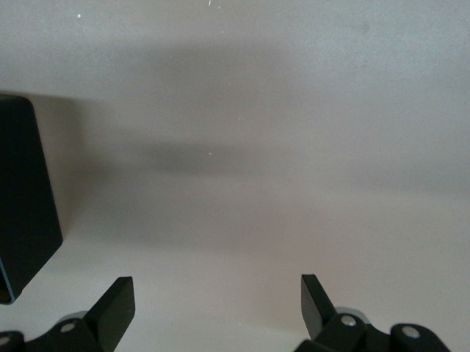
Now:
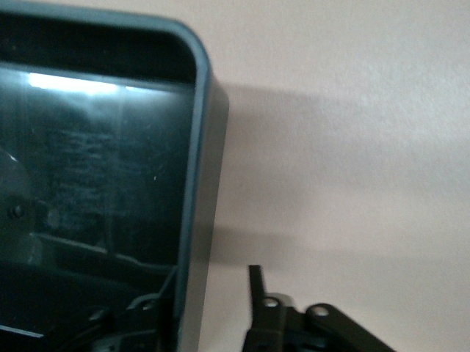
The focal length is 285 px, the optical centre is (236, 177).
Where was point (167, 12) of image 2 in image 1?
out of view
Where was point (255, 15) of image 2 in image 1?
[24, 47]
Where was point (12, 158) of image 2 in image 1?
out of view
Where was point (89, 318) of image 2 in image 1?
on the gripper
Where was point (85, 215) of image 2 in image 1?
out of view
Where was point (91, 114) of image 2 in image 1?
out of view
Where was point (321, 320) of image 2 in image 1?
on the gripper
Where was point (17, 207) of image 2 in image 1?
out of view
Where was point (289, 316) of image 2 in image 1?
on the gripper
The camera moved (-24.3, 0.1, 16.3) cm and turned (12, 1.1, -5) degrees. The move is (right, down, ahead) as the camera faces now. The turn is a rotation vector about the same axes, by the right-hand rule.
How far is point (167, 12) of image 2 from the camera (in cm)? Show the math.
Same point in image 1: out of view, so can't triangulate
Estimated depth ≈ 17.7 cm
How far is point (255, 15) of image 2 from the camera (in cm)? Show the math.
Same point in image 1: (24, 47)
Lens distortion: small
Corrected for the turn = (24, 47) rotated by (-12, -1.1, 5) degrees = (41, 96)
Parallax in x = 41 − 255 = -214 px
Pixels from centre = 41 − 236 = -195 px
Depth = (focal length × move right − pixels from centre × move ahead) / parallax = (285 × (-24.3) − (-195) × 16.3) / (-214) = (-6925.5 − (-3178.5)) / (-214) = -3747 / (-214) = 17.5 cm
